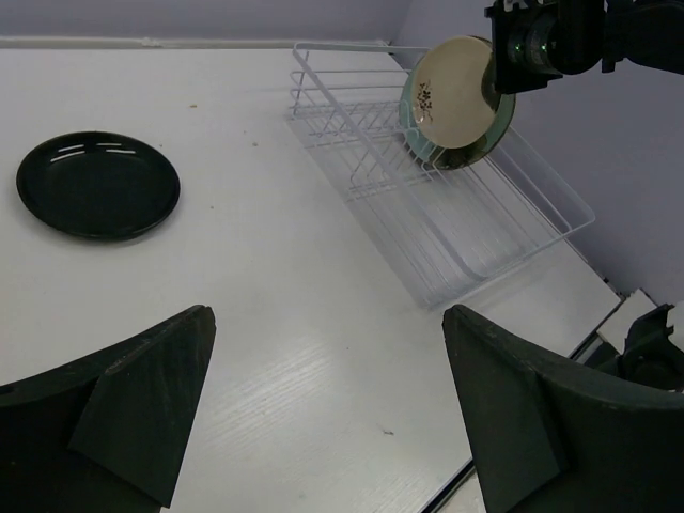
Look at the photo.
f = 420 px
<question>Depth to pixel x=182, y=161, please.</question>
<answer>Around 0.513 m</answer>
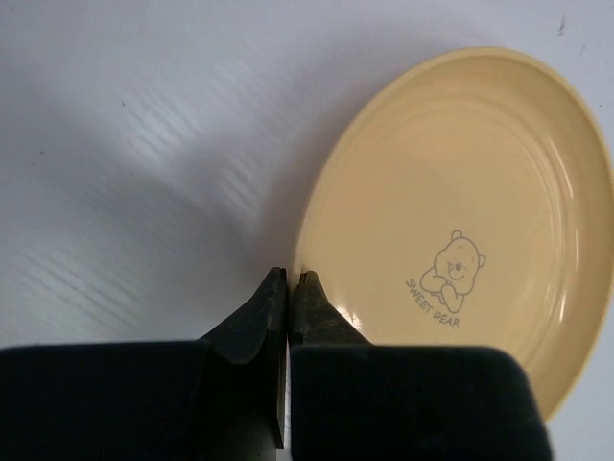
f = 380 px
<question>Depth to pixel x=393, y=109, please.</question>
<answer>Around 0.148 m</answer>
